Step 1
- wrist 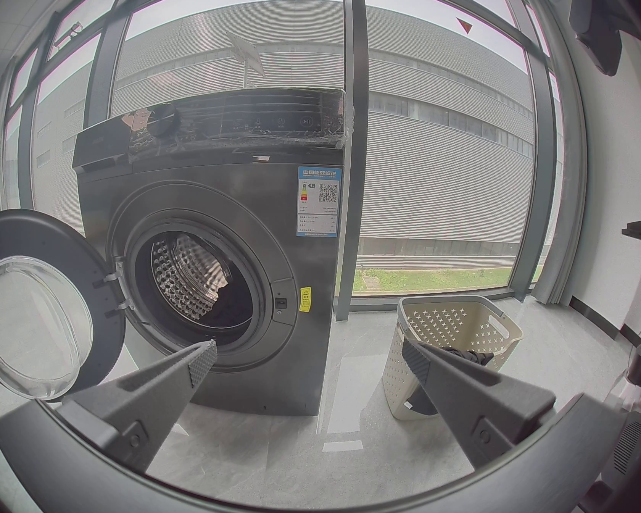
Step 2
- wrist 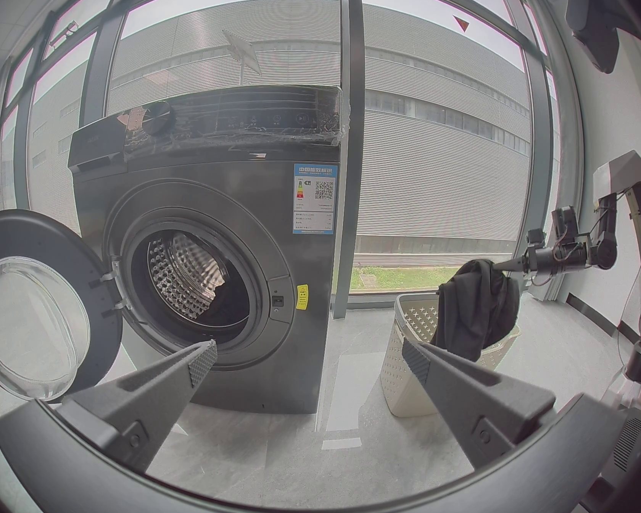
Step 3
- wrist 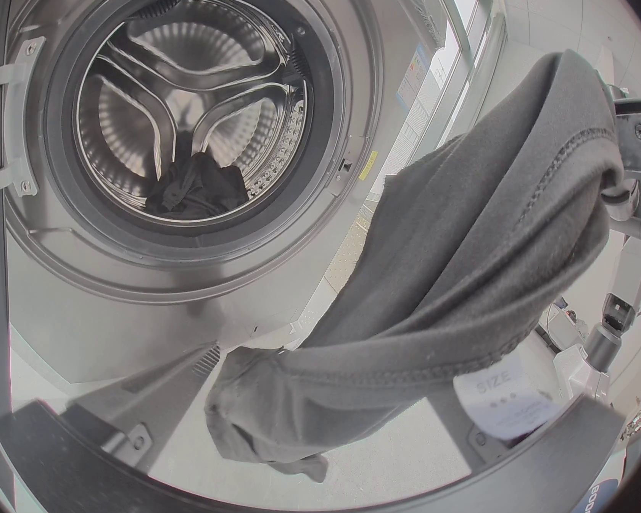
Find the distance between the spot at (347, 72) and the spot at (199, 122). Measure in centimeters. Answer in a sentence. In the real scene, the spot at (347, 72) and the spot at (199, 122) are separated by 32.3 cm, point to point.
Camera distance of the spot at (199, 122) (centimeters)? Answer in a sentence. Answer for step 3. The spot at (199, 122) has a depth from the camera of 31.7 cm.
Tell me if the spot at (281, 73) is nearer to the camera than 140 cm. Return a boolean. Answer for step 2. True
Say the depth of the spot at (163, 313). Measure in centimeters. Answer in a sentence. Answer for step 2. In camera coordinates, the spot at (163, 313) has a depth of 41.4 cm.
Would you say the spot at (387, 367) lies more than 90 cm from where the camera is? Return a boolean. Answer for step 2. False
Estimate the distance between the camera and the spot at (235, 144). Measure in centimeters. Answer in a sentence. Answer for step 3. The estimated depth of the spot at (235, 144) from the camera is 42.6 cm.
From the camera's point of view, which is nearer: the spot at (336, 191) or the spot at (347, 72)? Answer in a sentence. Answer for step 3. Measured from the camera, the closer of the spot at (336, 191) and the spot at (347, 72) is the spot at (347, 72).
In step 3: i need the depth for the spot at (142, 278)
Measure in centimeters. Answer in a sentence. The scene depth at the spot at (142, 278) is 18.4 cm.
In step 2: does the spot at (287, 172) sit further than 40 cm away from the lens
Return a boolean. False
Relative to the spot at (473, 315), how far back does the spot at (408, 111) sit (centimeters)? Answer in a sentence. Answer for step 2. Relative to the spot at (473, 315), the spot at (408, 111) is further back by 43.4 cm.
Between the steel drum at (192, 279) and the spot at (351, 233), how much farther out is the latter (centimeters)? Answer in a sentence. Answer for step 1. The spot at (351, 233) is farther from the camera than the steel drum at (192, 279) by 30.2 cm.
